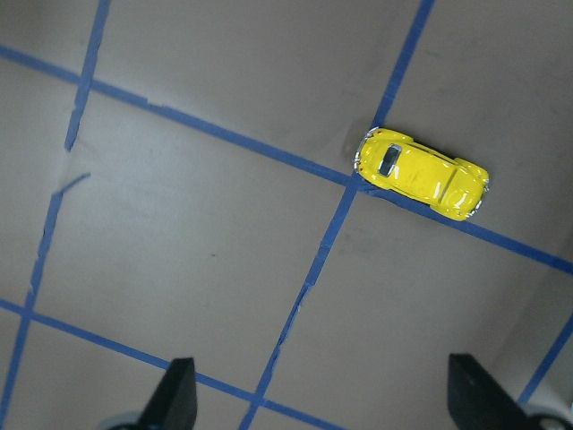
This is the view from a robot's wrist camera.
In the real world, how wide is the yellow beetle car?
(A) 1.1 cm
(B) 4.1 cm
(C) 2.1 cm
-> B
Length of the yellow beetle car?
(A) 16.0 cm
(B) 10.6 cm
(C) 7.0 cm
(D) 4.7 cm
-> B
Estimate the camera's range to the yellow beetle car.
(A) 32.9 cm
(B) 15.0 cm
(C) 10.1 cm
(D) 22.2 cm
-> A
